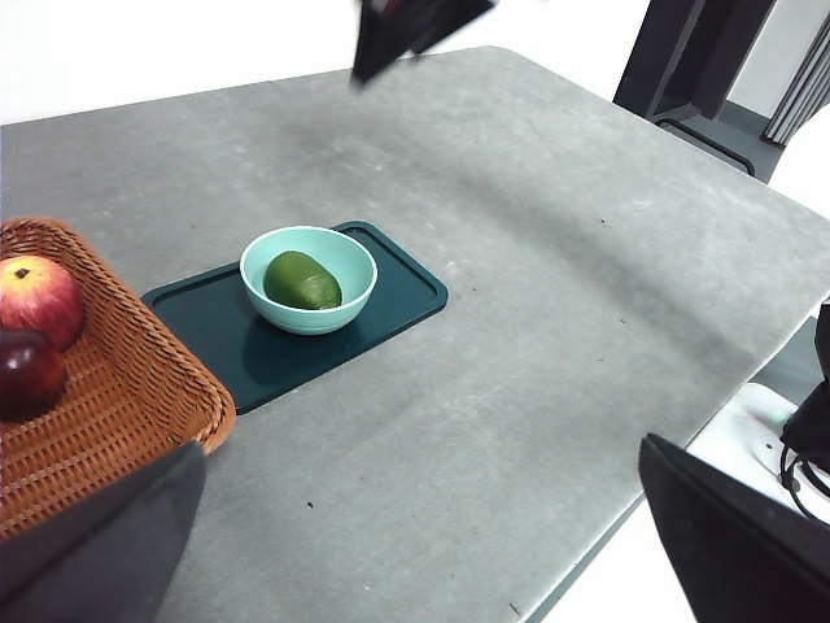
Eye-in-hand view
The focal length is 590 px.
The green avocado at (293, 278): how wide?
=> Approx. 0.068 metres.
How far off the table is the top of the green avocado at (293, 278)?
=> Approx. 0.052 metres.
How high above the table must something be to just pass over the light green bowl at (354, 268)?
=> Approx. 0.051 metres.
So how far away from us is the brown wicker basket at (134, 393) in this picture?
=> Approx. 0.462 metres.
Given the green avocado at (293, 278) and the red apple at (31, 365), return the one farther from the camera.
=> The green avocado.
